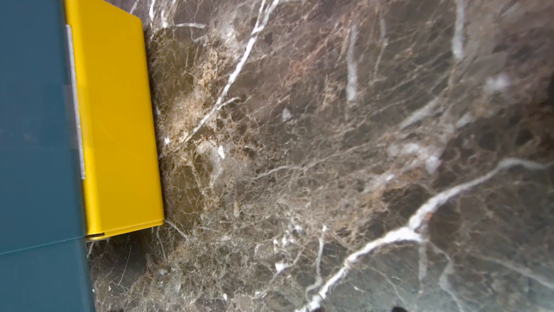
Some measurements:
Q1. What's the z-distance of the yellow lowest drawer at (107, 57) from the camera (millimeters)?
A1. 244 mm.

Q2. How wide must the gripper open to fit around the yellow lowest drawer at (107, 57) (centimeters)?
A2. About 6.7 cm.

